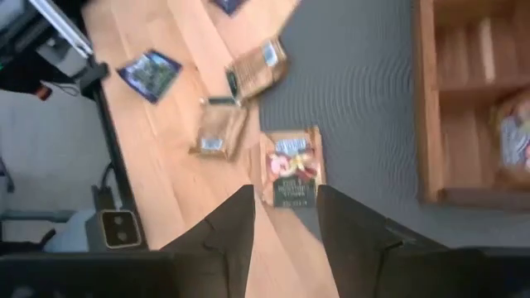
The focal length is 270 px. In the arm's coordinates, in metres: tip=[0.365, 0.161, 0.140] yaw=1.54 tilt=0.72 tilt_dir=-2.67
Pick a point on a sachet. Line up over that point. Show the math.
Sachet: at (515, 140)
Going straight down, the gripper lands at: (340, 210)
Error right in the image ≈ 0.121 m
Error up in the image ≈ 0.042 m
Image right, in the arm's axes = (cos(yaw), sin(yaw)) = (cos(1.54), sin(1.54)) = (0.031, 1.000)
Image up, in the arm's axes = (-sin(yaw), cos(yaw)) = (-1.000, 0.031)
Move = error right × image right + error up × image up = 0.121 × (0.031, 1.000) + 0.042 × (-1.000, 0.031) = (-0.038, 0.122) m
Goal = tip + move = (0.365, 0.161) + (-0.038, 0.122) = (0.327, 0.283) m
Distance to move = √((-0.038)² + 0.122²) = 0.128 m
Lined up before the move (within 0.02 m)? 0.128 ≥ 0.02, so no
